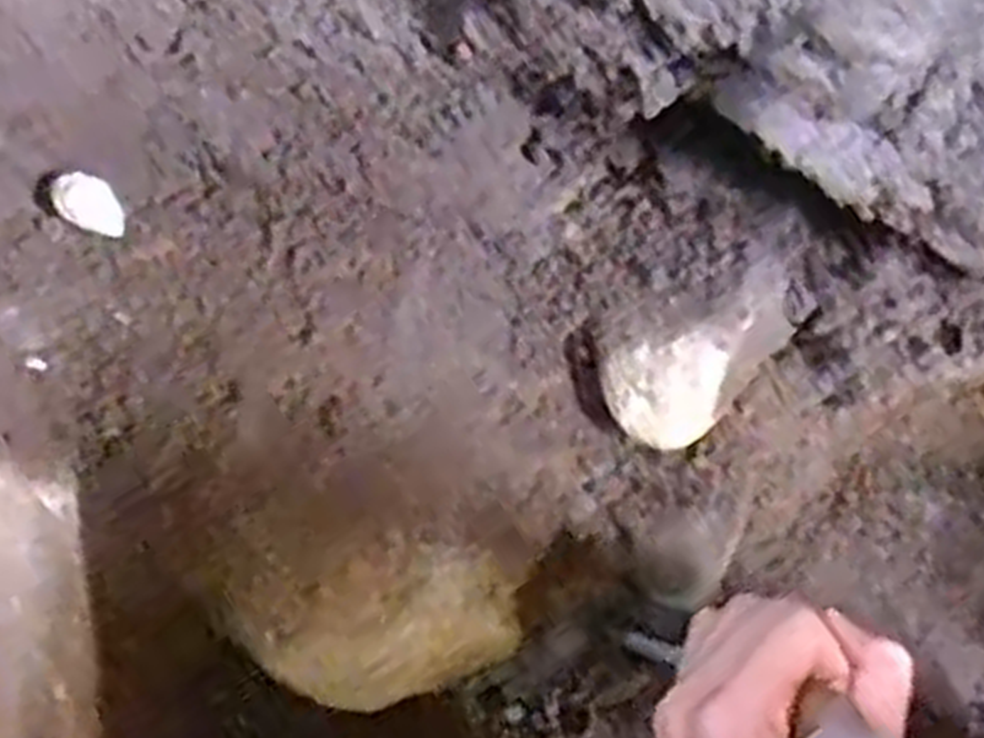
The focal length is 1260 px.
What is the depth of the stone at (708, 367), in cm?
47.9
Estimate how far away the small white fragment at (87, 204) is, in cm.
49.6
